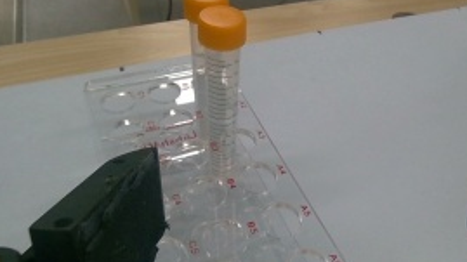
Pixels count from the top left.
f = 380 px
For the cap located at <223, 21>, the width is 0.020m.
